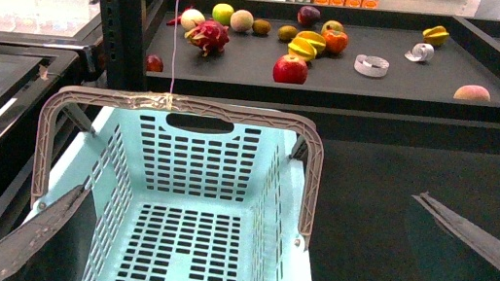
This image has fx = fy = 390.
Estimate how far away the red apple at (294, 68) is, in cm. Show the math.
Physical size ≈ 9.4 cm
Edges: (274, 67), (308, 70)
Apparent size = √((308 − 274)² + (70 − 67)²) = 34 px
Distance = focal length × physical size ÷ apparent size = 390 × 9.4 ÷ 34 = 107.8 cm
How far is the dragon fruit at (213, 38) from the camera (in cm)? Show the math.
Physical size ≈ 10.8 cm
Edges: (199, 24), (223, 49)
Apparent size = √((223 − 199)² + (49 − 24)²) = 35 px
Distance = focal length × physical size ÷ apparent size = 390 × 10.8 ÷ 35 = 120.3 cm
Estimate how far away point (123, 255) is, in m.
0.592
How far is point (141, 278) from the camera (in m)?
0.564
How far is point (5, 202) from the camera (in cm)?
56.7
